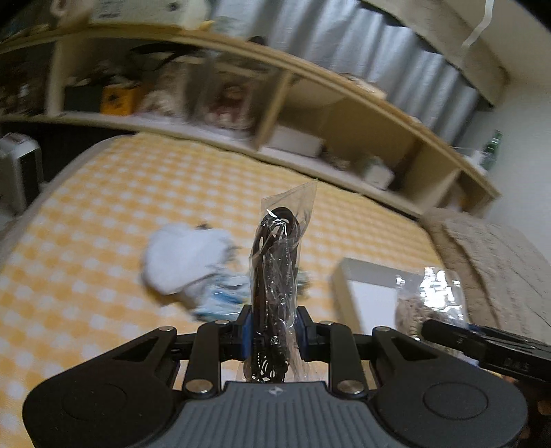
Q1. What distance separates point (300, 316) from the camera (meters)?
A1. 0.128 m.

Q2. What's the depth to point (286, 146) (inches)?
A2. 30.1 in.

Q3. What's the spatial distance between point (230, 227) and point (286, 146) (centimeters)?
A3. 43.4 cm.

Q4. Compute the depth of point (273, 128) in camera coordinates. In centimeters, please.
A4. 72.2 cm.

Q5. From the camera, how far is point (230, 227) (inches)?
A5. 18.1 in.

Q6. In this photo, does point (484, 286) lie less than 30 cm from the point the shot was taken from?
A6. No.

